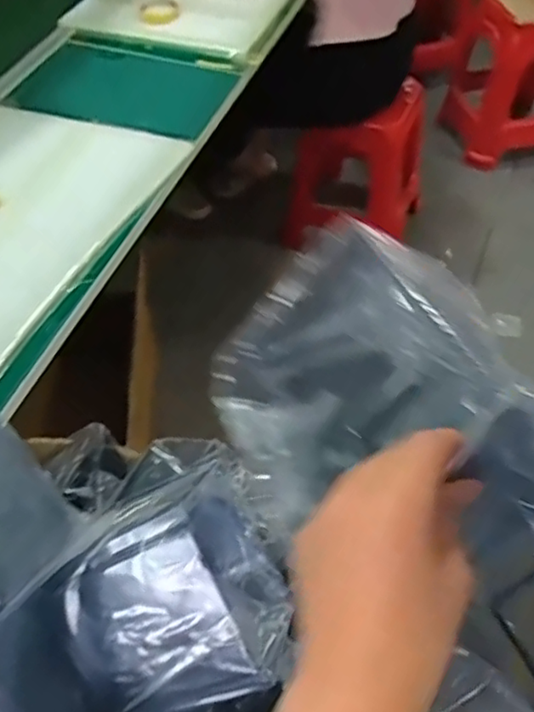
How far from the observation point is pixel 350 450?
20.31 inches

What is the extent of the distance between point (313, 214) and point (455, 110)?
0.851 metres

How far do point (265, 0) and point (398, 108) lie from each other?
1.852 feet

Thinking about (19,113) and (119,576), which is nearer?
(119,576)

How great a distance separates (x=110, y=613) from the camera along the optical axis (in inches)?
19.27

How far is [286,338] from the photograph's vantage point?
426 mm

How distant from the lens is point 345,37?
163.5 centimetres

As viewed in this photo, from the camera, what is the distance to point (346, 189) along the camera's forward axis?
213.1cm

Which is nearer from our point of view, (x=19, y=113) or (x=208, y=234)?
(x=19, y=113)

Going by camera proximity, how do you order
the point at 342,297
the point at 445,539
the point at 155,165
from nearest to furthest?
the point at 445,539 → the point at 342,297 → the point at 155,165

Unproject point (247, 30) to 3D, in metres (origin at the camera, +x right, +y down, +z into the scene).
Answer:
(-0.044, -0.714, 1.443)

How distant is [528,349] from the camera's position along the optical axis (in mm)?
1882

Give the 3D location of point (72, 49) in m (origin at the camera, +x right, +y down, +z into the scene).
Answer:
(-0.411, -0.647, 1.389)

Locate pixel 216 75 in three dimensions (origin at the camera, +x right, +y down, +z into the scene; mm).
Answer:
(-103, -574, 1342)

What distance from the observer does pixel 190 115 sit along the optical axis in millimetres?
1436

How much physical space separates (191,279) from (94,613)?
197.1cm

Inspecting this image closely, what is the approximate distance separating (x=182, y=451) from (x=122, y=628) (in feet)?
0.735

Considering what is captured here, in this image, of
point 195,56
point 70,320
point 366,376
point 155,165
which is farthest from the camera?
point 195,56

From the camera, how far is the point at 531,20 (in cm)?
213.1

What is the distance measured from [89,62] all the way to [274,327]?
121.5cm

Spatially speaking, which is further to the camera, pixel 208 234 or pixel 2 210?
pixel 208 234

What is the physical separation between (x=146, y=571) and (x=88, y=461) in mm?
372

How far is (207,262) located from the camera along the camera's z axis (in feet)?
7.903
